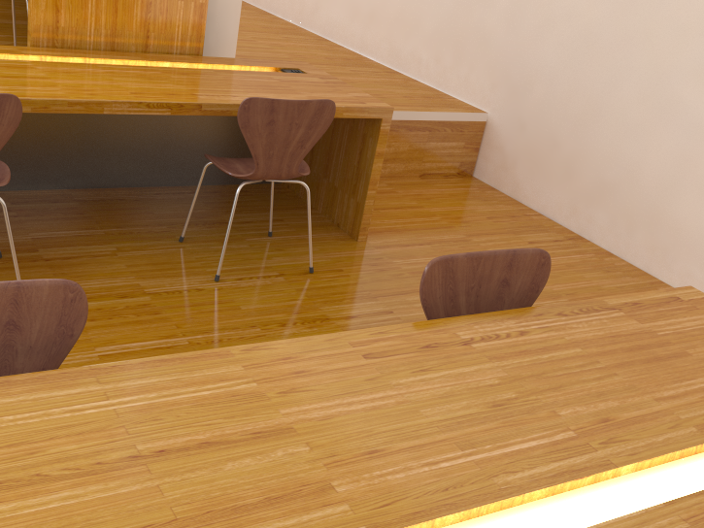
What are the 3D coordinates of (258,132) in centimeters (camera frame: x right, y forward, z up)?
(-33, 302, 46)

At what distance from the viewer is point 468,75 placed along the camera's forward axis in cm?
505

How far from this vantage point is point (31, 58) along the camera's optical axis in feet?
10.9

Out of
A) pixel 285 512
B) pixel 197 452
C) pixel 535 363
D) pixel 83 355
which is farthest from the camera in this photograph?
pixel 83 355

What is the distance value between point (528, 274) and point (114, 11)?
233 centimetres

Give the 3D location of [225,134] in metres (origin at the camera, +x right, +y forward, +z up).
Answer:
(-0.60, 4.05, 0.61)

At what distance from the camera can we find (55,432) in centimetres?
125

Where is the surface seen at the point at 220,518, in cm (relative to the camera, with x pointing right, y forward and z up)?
(-18, 115, -34)

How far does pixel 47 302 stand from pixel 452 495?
77 cm

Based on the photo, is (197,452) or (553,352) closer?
(197,452)

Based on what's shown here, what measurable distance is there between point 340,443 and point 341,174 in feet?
8.56

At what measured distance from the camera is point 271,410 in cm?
141

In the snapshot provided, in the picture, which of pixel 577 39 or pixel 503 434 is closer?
pixel 503 434

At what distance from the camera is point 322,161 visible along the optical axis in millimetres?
3997

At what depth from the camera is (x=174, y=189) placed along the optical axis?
13.1 feet

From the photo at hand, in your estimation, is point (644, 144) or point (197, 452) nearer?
point (197, 452)

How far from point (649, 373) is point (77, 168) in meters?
2.73

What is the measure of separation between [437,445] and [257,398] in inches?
12.1

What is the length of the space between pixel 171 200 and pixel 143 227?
0.37 m

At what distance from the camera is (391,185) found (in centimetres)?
462

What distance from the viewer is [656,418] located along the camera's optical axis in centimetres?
162

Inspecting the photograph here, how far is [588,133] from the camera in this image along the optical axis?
4.35 meters

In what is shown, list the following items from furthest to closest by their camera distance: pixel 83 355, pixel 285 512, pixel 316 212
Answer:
1. pixel 316 212
2. pixel 83 355
3. pixel 285 512
